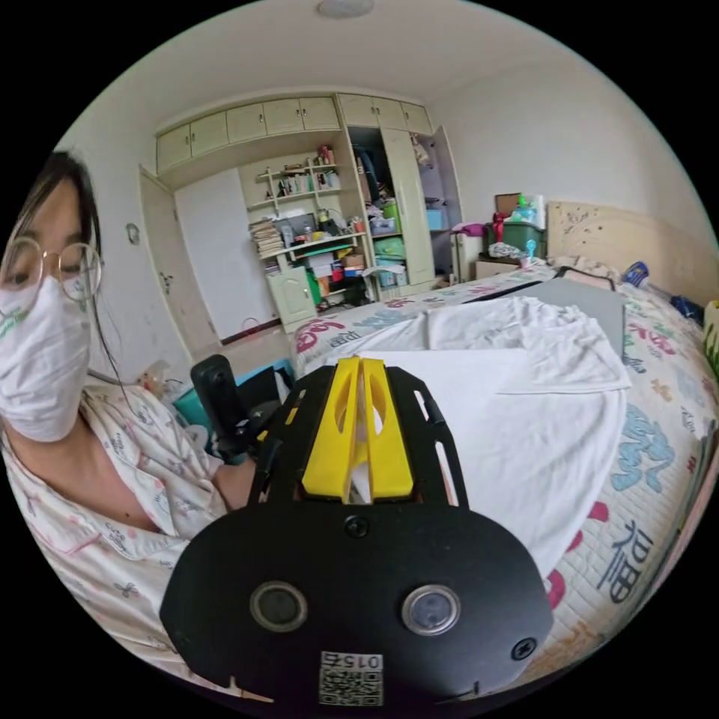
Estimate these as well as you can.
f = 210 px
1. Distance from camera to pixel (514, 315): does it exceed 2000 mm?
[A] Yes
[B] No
[B]
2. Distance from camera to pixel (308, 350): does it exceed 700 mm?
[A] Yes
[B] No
[A]
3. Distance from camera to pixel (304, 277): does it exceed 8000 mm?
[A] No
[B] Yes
[A]
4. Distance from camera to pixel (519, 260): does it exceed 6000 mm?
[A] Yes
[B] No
[B]
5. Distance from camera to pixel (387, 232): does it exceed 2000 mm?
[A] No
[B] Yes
[B]
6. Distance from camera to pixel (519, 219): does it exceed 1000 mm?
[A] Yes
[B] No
[A]
